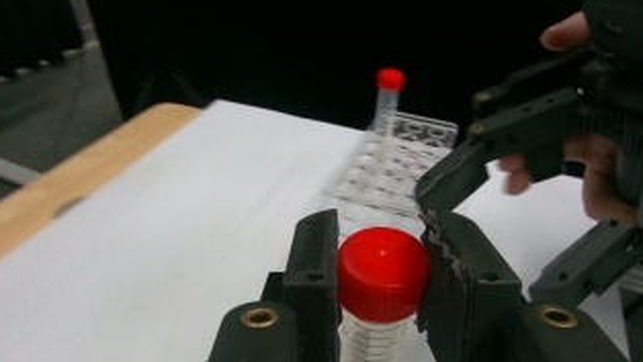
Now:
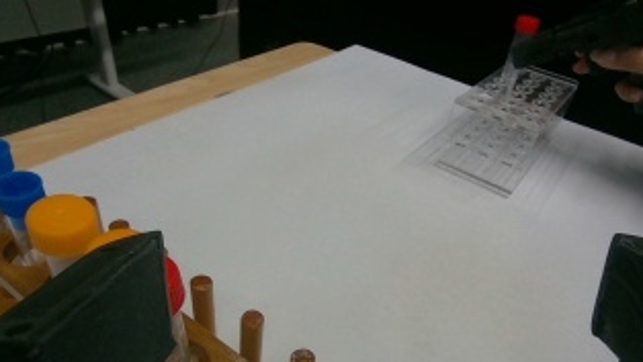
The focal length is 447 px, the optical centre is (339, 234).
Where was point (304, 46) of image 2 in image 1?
[164, 108]
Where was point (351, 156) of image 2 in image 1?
[223, 272]
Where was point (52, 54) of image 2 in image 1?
out of view
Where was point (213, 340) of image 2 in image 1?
out of view
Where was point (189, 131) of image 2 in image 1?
[16, 290]
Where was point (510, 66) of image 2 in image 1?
[381, 126]
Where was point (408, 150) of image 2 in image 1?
[290, 243]
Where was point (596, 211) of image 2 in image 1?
hidden
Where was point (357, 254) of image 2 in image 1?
out of view
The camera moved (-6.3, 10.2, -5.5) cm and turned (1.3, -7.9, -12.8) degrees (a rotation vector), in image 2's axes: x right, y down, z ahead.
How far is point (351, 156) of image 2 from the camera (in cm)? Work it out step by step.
In image 1: (223, 272)
Lens distortion: small
With the camera's turn undone = (223, 272) rotated by (-1.3, 7.9, 12.8) degrees = (280, 262)
Disparity in y = 262 − 156 = 106 px
Pixels from centre = 262 − 234 = 28 px
Depth = (focal length × move down − pixels from centre × move ahead) / disparity = (447 × 10.2 − 28 × (-5.5)) / 106 = (4559.4 − (-154)) / 106 = 4713.4 / 106 = 44.5 cm
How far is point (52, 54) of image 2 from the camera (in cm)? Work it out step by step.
In image 1: out of view, so can't triangulate
Estimated depth ≈ 195.3 cm
